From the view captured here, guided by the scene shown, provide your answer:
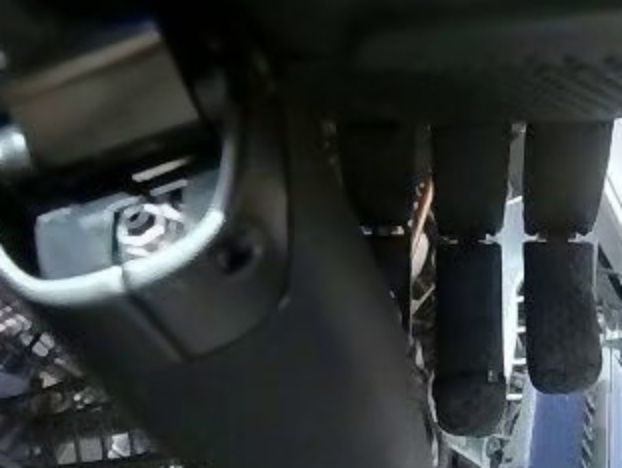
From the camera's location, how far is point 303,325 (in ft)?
0.20

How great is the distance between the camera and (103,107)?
0.06 metres

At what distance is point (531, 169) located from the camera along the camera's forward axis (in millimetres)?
118

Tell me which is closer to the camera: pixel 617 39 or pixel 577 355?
pixel 617 39

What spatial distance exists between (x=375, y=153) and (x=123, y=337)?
0.236ft

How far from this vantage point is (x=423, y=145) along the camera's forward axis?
0.13 metres

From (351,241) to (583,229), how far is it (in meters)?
0.07

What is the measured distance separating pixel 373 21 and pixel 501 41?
0.039 ft

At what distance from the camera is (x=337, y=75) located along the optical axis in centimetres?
6.6

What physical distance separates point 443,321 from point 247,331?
0.253 ft

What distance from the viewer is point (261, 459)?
0.07m

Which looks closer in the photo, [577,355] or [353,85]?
[353,85]

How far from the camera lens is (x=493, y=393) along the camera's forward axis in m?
0.12

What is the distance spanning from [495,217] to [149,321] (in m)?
0.09

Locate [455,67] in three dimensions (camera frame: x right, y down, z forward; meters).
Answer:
(0.015, -0.017, 0.065)

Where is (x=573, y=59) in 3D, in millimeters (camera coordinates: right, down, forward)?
(26, -17, 61)

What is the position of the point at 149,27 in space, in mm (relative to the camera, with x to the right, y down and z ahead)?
(-12, -16, 54)

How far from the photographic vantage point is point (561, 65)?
6.3 centimetres

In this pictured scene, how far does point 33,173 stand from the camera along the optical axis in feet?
0.20
